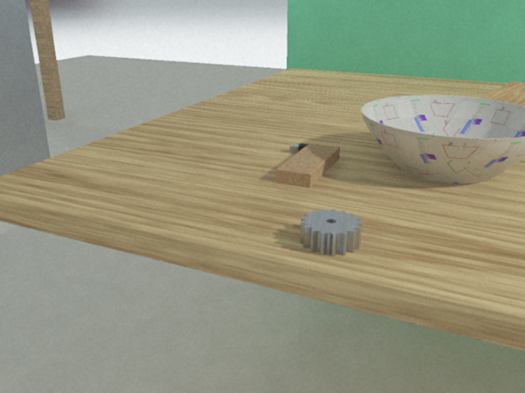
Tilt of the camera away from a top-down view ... 68°
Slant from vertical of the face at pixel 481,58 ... 0°
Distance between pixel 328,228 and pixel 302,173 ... 14.9 centimeters
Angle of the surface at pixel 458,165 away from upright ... 40°
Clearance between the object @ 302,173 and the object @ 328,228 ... 10.3 centimeters
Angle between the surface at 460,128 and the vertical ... 40°
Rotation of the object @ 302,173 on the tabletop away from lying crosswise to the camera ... 66°
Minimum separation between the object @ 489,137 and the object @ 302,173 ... 4.4 centimeters
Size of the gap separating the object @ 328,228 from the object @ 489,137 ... 13.4 centimeters
